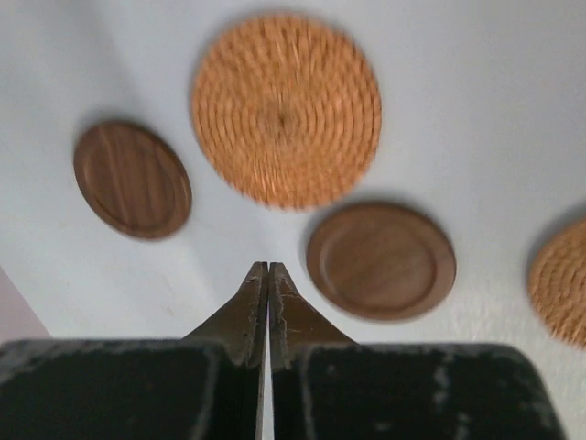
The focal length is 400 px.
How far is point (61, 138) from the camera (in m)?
0.27
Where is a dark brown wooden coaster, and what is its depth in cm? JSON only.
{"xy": [129, 170], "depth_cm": 26.1}
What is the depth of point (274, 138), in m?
0.22
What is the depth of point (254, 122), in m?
0.22
